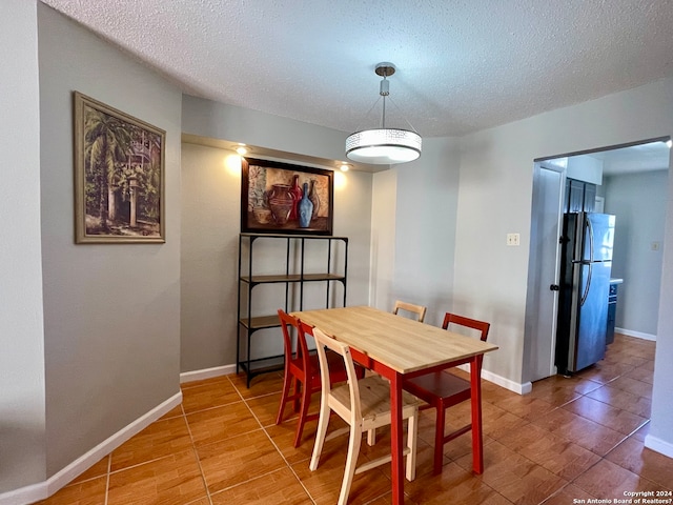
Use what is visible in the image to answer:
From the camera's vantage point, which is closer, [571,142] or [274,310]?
[571,142]

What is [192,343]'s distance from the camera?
2.97m

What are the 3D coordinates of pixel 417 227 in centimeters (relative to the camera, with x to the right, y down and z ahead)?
(88, -27, 352)

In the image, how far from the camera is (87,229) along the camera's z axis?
5.97ft

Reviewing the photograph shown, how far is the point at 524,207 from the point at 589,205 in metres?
1.47

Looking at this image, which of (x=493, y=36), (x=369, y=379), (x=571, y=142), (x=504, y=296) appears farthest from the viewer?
(x=504, y=296)

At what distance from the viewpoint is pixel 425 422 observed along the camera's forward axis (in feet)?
7.97

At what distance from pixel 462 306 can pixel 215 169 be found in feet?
9.25

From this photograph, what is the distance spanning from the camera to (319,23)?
1.65 meters

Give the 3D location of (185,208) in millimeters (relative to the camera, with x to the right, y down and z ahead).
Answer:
(-1332, -385, 2869)

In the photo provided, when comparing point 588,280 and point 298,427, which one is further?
point 588,280

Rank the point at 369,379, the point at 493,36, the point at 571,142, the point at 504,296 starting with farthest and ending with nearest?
the point at 504,296, the point at 571,142, the point at 369,379, the point at 493,36

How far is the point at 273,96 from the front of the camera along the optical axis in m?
2.55

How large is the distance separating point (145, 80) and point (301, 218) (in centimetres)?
173

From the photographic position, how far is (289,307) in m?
3.46

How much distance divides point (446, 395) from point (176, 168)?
2424 mm

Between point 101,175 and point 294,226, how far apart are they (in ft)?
5.81

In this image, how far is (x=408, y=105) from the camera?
8.74 feet

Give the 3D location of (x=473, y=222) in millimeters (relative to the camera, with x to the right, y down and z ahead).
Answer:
(1423, -311, 3369)

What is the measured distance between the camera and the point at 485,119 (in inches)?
116

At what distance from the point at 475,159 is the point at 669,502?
2.81m

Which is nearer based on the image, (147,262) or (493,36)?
(493,36)

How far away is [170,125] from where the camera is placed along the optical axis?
7.88ft
